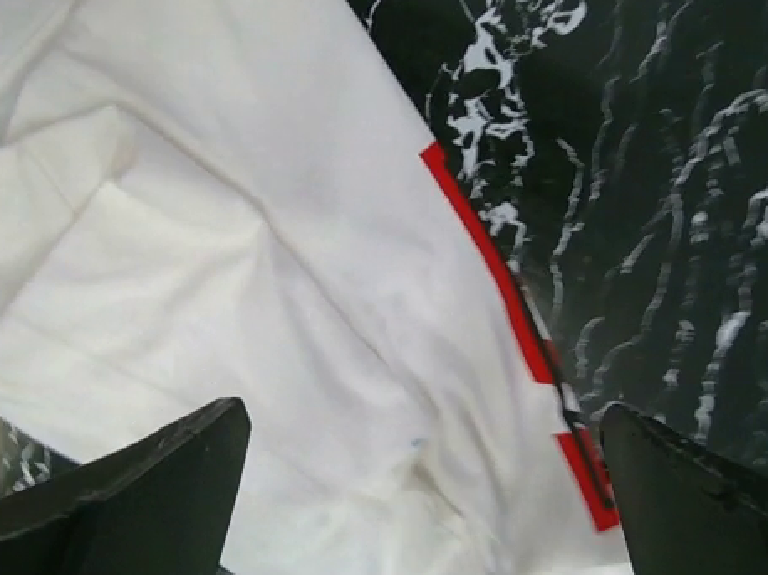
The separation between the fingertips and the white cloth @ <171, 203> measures 209 millimetres.
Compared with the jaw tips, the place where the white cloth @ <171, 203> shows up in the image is higher.
